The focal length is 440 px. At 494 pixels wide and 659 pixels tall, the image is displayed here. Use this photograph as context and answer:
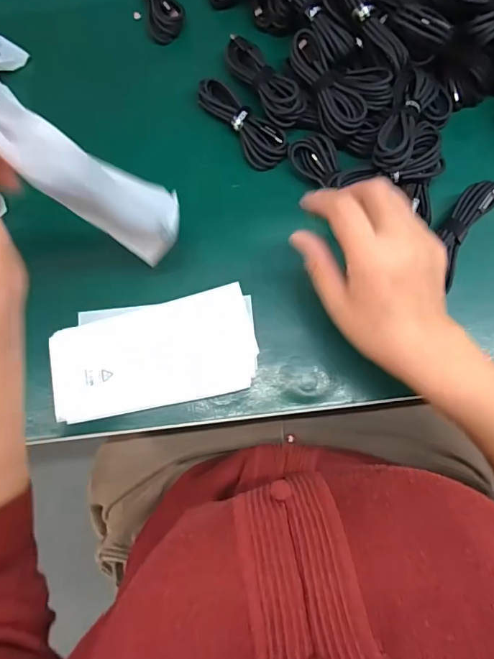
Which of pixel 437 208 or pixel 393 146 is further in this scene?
pixel 437 208

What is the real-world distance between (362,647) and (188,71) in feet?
1.650

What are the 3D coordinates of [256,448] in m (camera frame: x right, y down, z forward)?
(0.008, 0.106, 0.397)

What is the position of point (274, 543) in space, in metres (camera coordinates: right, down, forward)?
(0.014, 0.109, 0.230)

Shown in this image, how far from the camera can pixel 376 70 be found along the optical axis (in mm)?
395

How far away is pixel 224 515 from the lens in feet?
0.812

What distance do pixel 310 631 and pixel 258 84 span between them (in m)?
0.424

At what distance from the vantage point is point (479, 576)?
0.199 metres

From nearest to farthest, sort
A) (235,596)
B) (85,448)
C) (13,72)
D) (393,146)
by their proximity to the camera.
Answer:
(235,596)
(393,146)
(13,72)
(85,448)

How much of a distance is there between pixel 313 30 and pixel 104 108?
0.226 meters

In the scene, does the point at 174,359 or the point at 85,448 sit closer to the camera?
the point at 174,359

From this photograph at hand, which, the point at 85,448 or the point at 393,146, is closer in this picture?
the point at 393,146

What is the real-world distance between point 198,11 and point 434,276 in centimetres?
40.2

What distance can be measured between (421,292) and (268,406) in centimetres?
16.8

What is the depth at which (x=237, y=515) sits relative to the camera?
0.245m

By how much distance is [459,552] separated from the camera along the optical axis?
0.684 ft

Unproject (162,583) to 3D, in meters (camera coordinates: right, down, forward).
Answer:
(-0.043, 0.129, 0.229)

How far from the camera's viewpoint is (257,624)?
19.9 centimetres

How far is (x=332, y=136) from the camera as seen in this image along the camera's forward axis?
15.88 inches

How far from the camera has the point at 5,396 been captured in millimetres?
268

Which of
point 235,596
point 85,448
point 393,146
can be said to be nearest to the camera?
point 235,596

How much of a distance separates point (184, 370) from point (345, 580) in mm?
217

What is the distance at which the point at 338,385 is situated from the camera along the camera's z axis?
386mm
